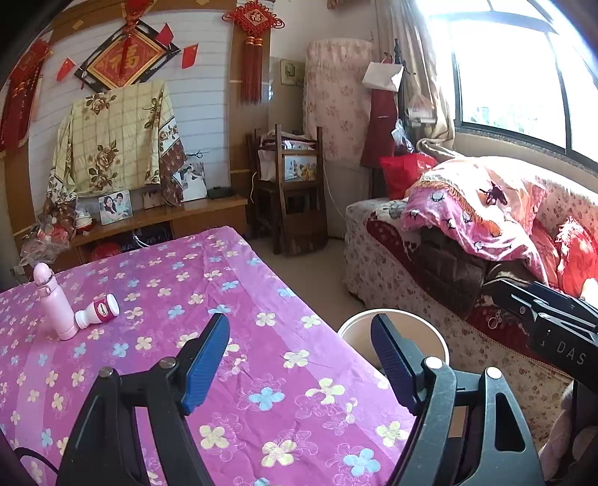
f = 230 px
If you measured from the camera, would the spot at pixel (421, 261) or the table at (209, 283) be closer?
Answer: table at (209, 283)
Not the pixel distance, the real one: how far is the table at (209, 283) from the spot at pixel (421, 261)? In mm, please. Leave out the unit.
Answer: 645
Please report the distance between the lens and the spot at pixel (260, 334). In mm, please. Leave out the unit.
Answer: 372
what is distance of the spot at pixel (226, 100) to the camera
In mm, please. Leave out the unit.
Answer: 1447
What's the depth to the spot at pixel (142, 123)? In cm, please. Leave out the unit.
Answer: 108.8
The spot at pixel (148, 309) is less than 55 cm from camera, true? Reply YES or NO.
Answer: YES.
